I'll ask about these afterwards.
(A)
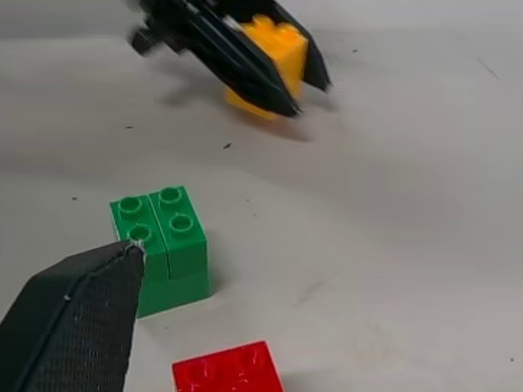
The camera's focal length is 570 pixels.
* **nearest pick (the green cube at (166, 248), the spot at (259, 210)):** green cube at (166, 248)
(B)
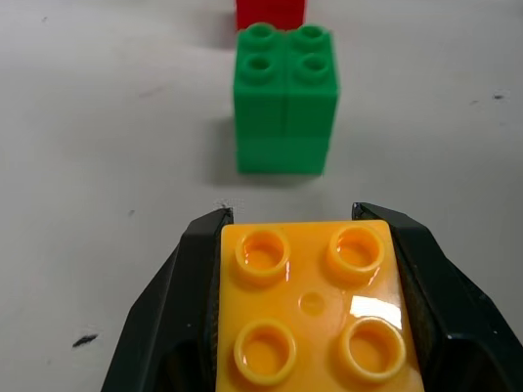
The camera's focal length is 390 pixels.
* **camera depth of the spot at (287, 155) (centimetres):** 12.9
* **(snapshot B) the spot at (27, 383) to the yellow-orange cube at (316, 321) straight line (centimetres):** 8.1
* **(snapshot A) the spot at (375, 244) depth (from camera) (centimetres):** 25.2
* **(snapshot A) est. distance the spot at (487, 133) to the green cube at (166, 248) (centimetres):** 20.6
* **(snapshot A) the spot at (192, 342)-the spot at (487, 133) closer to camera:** spot at (192, 342)
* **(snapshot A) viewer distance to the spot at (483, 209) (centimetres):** 27.1
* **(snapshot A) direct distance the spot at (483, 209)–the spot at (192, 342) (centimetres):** 15.3
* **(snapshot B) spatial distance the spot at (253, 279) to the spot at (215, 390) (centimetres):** 2.0
